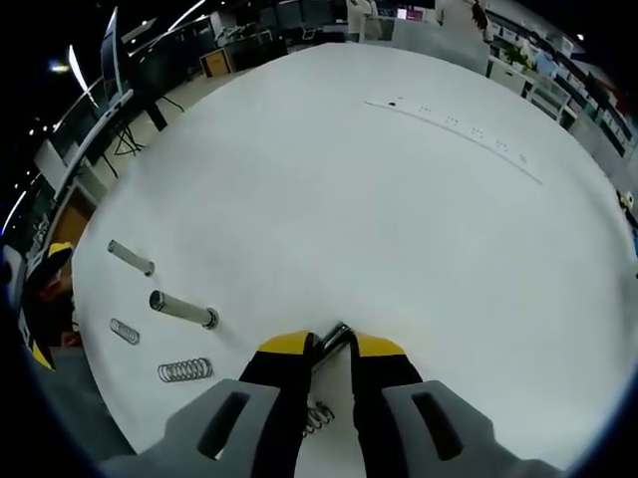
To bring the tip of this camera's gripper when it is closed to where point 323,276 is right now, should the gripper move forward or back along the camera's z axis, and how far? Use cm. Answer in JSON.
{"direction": "forward", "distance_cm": 2.2}

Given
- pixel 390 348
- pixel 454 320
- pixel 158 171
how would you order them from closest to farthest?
pixel 390 348
pixel 454 320
pixel 158 171

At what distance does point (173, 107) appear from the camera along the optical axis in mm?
2501

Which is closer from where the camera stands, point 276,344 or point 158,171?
point 276,344

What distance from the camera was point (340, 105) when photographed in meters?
0.26

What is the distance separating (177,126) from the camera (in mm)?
328

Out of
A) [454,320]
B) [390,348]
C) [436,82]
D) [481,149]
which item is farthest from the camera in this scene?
[436,82]

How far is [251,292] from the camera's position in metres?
0.15

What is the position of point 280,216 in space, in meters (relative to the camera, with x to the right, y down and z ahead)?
(-0.039, -0.022, 0.175)

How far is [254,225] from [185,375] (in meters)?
0.14

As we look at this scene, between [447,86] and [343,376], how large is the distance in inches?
21.26

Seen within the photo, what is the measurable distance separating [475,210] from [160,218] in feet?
1.12

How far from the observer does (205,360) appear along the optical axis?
11.9cm

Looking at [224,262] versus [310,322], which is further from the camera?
[224,262]

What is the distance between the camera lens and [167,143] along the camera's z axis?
0.29 metres

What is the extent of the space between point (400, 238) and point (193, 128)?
402 mm

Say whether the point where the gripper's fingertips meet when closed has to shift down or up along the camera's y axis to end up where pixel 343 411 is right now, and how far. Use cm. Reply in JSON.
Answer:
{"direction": "down", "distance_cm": 4.5}

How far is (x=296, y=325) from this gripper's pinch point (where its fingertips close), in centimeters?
2.6

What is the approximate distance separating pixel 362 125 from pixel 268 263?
197mm

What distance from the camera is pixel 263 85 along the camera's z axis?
14.05 inches

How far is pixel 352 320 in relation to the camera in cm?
13.1

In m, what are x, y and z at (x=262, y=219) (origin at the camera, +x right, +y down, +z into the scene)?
(-0.055, -0.020, 0.176)

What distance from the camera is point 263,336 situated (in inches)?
5.14

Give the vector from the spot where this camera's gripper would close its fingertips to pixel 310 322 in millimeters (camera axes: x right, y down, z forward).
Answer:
(-15, -9, 8)

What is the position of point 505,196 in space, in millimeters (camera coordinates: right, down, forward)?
(197, -51, 166)

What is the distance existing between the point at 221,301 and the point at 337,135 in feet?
0.69
